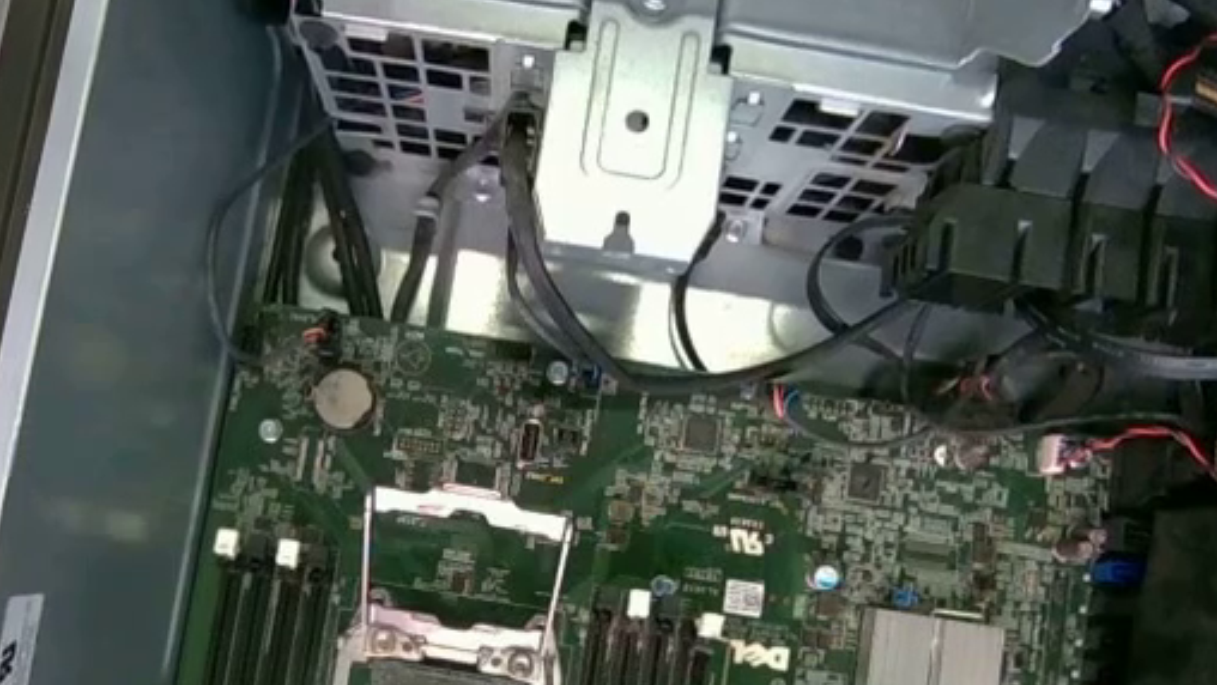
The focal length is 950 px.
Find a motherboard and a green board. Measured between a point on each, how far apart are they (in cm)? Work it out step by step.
Motherboard: pixel (849, 626), depth ~ 32.1 cm
Green board: pixel (705, 506), depth ~ 32.5 cm
Offset across the image ~ 6.3 cm
Depth offset = 32.5 - 32.1 = 0.4 cm
Total distance = sqrt(offset across the image**2 + depth offset**2) = sqrt(6.3**2 + 0.4**2) = 6.3 cm
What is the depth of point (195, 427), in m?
0.306
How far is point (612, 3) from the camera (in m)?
0.253
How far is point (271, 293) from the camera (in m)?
0.343
